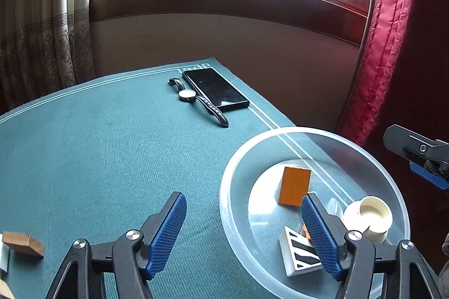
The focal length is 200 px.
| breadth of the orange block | 3.0 centimetres. |
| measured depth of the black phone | 36.6 centimetres. |
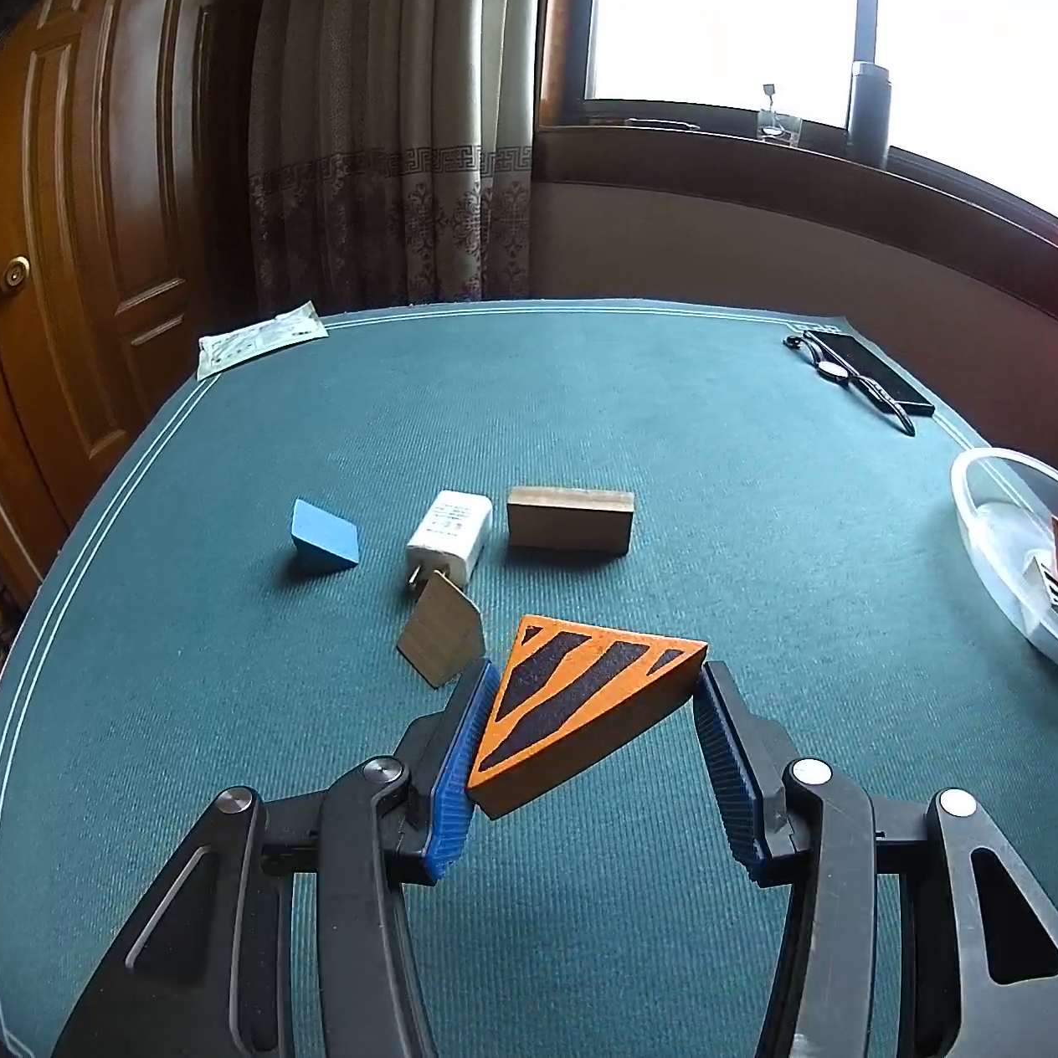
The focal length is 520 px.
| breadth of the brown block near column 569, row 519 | 3.2 centimetres. |
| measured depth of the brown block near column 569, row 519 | 24.1 centimetres. |
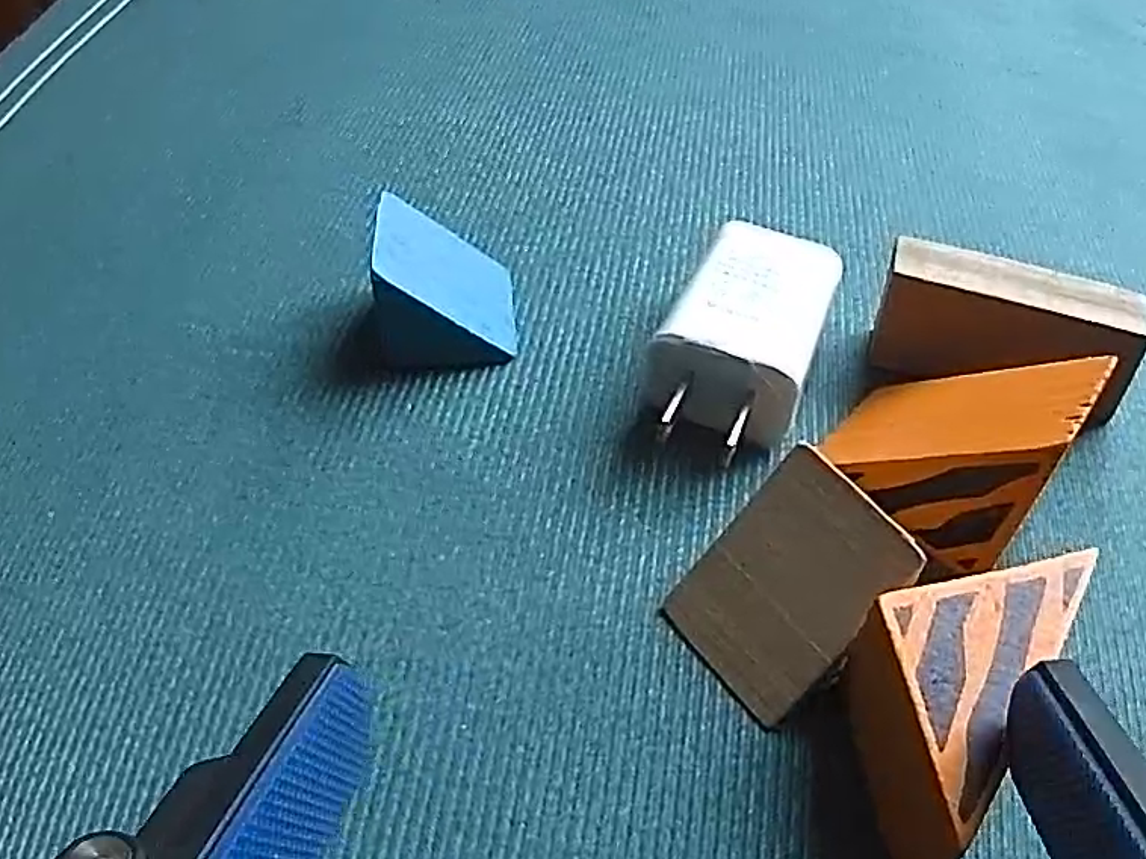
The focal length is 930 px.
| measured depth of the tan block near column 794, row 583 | 14.7 centimetres. |
